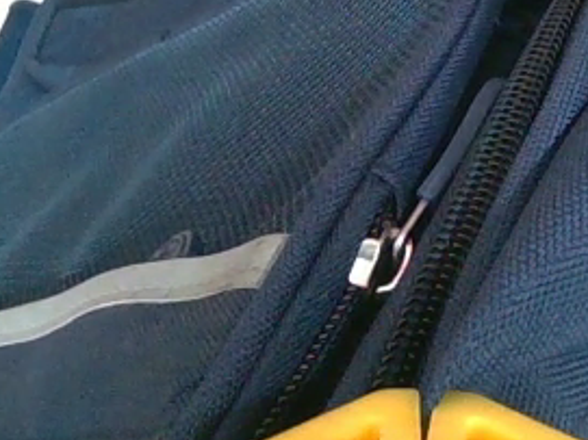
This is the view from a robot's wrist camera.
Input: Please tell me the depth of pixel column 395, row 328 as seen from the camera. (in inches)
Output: 4.3 in.
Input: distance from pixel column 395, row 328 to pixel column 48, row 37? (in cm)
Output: 28.2 cm.
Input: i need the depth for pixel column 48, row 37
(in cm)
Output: 35.4 cm.
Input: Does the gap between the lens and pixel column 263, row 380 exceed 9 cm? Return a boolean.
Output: True
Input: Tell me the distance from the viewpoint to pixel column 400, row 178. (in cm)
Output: 13.8 cm.
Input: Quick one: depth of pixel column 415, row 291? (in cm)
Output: 11.0 cm.
